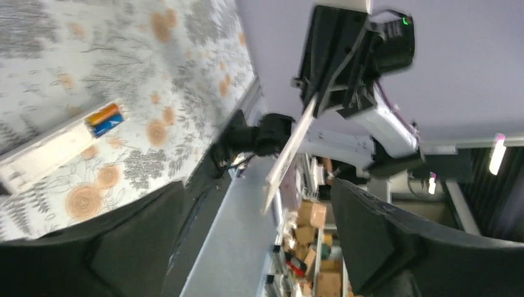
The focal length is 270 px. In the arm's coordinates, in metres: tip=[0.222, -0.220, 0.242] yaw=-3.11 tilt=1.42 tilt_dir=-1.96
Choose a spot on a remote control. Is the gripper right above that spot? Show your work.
Remote control: pixel (49, 154)
Spot straight below the gripper: (24, 195)
Gap right in the image: about 0.011 m
Gap up in the image: about 0.037 m
Image right, in the arm's axes = (cos(yaw), sin(yaw)) = (cos(-3.11), sin(-3.11)) = (-1.000, -0.032)
Image up, in the arm's axes = (-sin(yaw), cos(yaw)) = (0.032, -1.000)
Move = gap right * image right + gap up * image up = 0.011 * (-1.000, -0.032) + 0.037 * (0.032, -1.000) = (-0.010, -0.037) m
New position = tip + move = (0.222, -0.220) + (-0.010, -0.037) = (0.212, -0.257) m
Distance to move = sqrt((-0.010)^2 + (-0.037)^2) = 0.038 m
Lined up (within 0.02 m)? 0.038 >= 0.02, so no
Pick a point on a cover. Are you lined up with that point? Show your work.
Cover: pixel (290, 151)
Spot straight below the gripper: (24, 195)
Gap right in the image: about 0.054 m
Gap up in the image: about 0.031 m
Image right, in the arm's axes = (cos(yaw), sin(yaw)) = (cos(-3.11), sin(-3.11)) = (-1.000, -0.032)
Image up, in the arm's axes = (-sin(yaw), cos(yaw)) = (0.032, -1.000)
Move = gap right * image right + gap up * image up = 0.054 * (-1.000, -0.032) + 0.031 * (0.032, -1.000) = (-0.053, -0.033) m
New position = tip + move = (0.222, -0.220) + (-0.053, -0.033) = (0.169, -0.253) m
Distance to move = sqrt((-0.053)^2 + (-0.033)^2) = 0.062 m
Lined up (within 0.02 m)? 0.062 >= 0.02, so no
